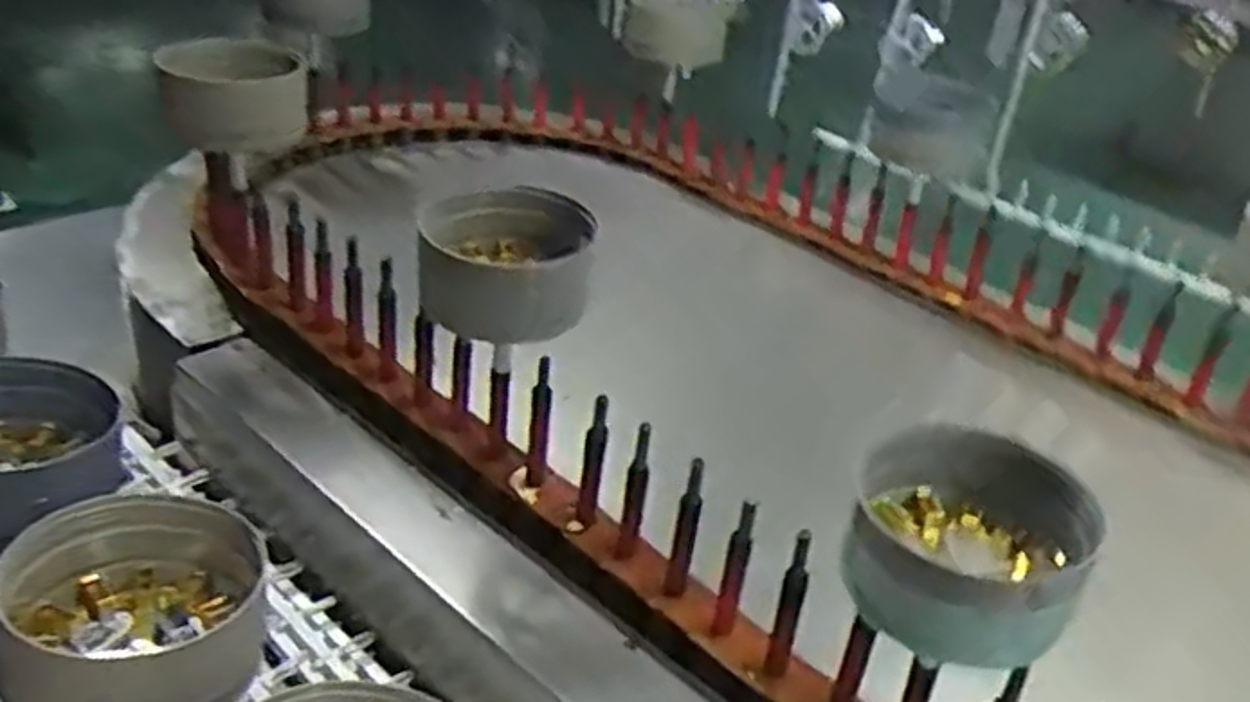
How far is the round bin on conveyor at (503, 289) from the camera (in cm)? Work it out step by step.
Endpoints: (418, 262), (593, 262)
Physical size ≈ 13.8 cm
Apparent size = 593 − 418 = 175 px
Focal length ≈ 1100 px
Distance from the camera = focal length × physical size / apparent size = 1100 × 13.8 / 175 = 86.7 cm
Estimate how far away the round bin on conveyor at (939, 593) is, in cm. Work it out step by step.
Endpoints: (842, 540), (1103, 538)
Physical size ≈ 15.0 cm
Apparent size = √((1103 − 842)² + (540 − 538)²) = 261 px
Distance from the camera = focal length × physical size / apparent size = 1100 × 15.0 / 261 = 63.2 cm
